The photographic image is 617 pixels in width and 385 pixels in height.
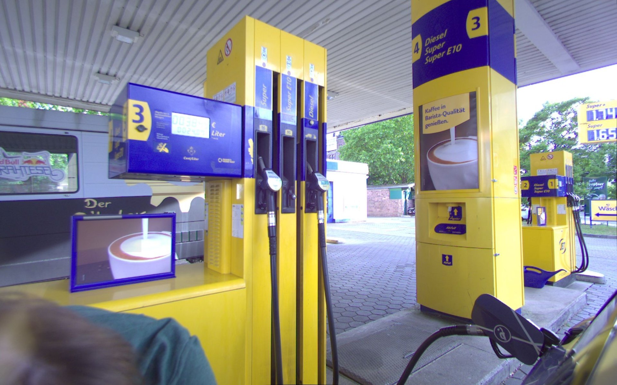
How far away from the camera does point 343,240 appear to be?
11300mm

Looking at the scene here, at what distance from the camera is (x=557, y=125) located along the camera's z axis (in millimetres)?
24380

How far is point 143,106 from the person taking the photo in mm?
1340

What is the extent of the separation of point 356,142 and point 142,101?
1547 inches

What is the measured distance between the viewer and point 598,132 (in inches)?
643

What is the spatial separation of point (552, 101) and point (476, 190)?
85.6 feet

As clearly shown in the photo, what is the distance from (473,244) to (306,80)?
11.8 meters

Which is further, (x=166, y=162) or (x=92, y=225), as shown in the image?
(x=92, y=225)

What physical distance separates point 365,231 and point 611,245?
379 inches

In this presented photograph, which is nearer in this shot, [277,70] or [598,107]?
[277,70]

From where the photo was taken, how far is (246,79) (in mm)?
1633

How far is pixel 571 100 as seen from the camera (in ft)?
72.0

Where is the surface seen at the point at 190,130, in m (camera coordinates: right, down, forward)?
(-0.45, -0.23, 1.27)

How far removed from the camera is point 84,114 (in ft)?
15.0

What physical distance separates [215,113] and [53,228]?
4.07 meters

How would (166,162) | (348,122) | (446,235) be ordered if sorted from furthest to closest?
(446,235), (348,122), (166,162)

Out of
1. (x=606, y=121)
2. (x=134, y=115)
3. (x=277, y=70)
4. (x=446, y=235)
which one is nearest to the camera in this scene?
(x=134, y=115)

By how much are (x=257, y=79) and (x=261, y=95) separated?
244 mm

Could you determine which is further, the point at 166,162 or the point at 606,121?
the point at 606,121

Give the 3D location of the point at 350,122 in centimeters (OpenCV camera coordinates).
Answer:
(196, -273, 1369)

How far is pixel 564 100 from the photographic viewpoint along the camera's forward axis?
73.0 feet

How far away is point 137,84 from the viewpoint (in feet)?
4.36

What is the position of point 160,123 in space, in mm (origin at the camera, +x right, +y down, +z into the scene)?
(-552, -244, 1226)
